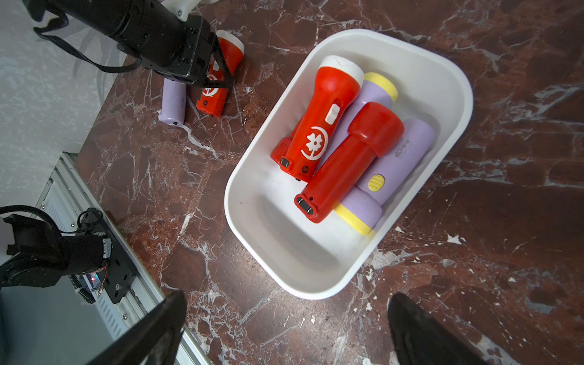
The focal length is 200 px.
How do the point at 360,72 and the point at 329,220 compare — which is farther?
the point at 329,220

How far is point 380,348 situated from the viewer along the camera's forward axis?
0.221 metres

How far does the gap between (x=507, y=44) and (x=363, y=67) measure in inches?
5.66

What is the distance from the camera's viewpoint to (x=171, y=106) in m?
0.359

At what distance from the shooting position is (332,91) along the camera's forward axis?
0.202 meters

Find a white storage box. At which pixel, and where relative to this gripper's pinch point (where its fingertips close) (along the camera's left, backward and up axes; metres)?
[285, 247], offset (0.000, -0.171, -0.026)

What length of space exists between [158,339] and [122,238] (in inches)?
16.72

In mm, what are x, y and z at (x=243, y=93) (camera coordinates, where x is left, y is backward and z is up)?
(69, -340, 139)

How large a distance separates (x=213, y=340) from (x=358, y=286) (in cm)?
22.0

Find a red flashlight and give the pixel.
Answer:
(218, 75)

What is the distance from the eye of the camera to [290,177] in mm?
285

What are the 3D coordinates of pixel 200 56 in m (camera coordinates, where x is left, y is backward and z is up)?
(0.101, -0.246, 0.143)

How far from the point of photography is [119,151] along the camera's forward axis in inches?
17.48

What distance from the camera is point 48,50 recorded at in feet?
1.445

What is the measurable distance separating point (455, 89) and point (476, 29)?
0.119 meters

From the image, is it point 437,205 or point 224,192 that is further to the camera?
point 224,192

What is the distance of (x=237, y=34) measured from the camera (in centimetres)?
36.3

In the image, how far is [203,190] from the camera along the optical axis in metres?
0.342

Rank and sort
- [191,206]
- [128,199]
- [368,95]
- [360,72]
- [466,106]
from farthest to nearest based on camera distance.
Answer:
1. [128,199]
2. [191,206]
3. [368,95]
4. [360,72]
5. [466,106]
